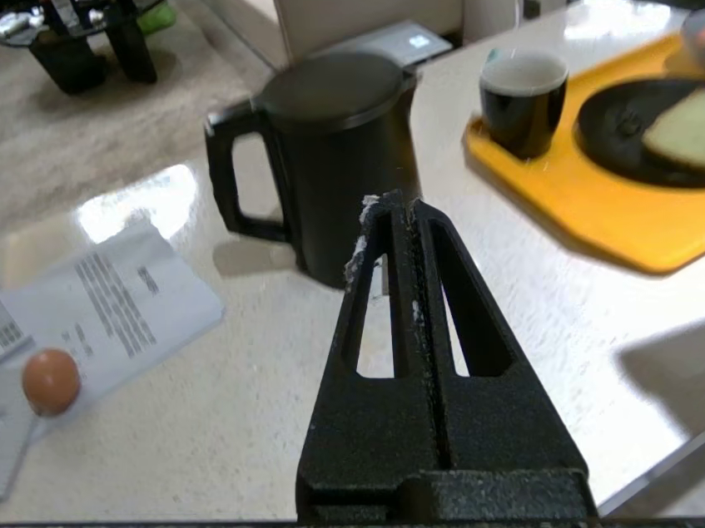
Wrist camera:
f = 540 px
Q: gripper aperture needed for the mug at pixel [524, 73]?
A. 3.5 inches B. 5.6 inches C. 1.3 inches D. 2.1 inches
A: A
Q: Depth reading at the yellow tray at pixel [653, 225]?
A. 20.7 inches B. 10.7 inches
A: A
